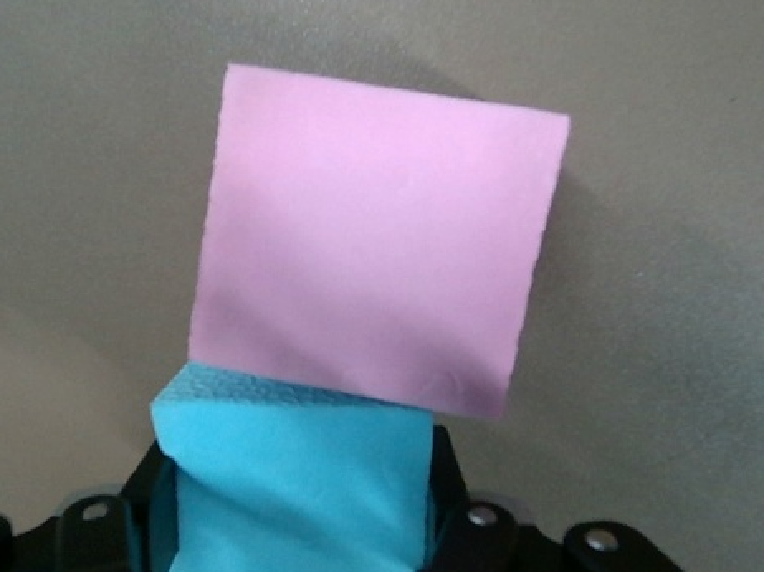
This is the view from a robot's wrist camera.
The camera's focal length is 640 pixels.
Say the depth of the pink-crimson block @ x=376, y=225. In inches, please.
The pink-crimson block @ x=376, y=225 sits about 4.7 inches away.

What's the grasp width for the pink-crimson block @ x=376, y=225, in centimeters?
Roughly 6.2 centimeters.

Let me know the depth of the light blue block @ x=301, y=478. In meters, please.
0.134 meters from the camera.

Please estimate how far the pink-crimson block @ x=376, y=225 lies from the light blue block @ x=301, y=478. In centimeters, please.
The distance is about 5.7 centimeters.

